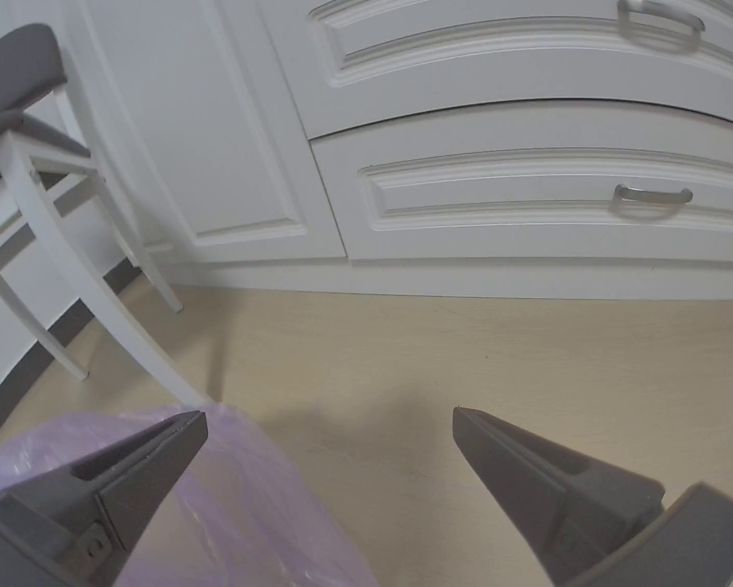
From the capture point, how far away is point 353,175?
0.317 meters

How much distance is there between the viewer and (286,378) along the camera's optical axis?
0.365 m

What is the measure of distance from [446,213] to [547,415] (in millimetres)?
256

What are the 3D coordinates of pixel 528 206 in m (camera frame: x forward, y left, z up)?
(0.283, -0.189, 0.097)

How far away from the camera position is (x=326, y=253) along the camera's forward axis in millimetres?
418

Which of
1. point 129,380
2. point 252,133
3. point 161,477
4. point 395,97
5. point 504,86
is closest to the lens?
point 161,477

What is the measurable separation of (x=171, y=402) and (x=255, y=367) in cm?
16.5

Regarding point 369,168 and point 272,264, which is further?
point 272,264

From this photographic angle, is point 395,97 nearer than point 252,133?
Yes

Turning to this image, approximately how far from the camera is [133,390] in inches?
15.19

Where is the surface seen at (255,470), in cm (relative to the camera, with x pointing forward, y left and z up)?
(25.8, 11.9, -20.5)

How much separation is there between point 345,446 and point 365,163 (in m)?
0.328

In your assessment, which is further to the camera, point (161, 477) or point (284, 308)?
point (284, 308)

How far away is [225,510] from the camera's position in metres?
0.219

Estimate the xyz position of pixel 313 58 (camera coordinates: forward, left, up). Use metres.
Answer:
(0.223, 0.047, 0.251)

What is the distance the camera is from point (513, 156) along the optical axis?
25.0 cm

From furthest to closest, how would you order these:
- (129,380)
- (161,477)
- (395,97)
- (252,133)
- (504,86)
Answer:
(129,380), (252,133), (395,97), (504,86), (161,477)

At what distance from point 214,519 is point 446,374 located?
31.5 cm

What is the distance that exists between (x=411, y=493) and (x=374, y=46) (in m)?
0.437

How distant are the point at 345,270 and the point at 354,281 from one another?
0.99 inches

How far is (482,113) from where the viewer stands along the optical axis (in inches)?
9.05

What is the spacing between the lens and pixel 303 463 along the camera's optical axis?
268 mm

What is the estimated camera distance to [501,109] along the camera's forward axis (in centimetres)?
22.1
